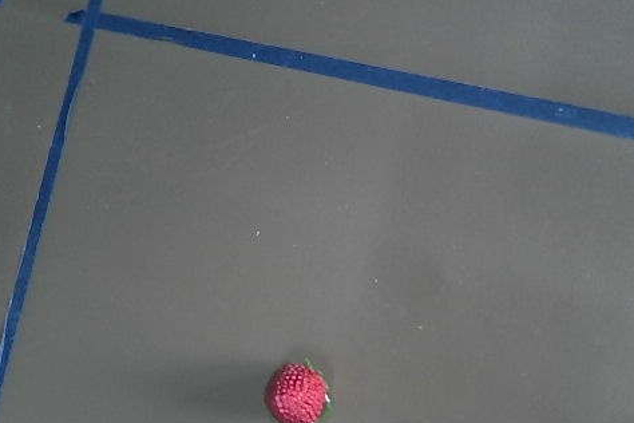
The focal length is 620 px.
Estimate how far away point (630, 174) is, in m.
0.28
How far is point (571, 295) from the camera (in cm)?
28.7
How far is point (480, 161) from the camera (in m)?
0.30
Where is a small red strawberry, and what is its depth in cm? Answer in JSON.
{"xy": [296, 394], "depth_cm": 29.7}
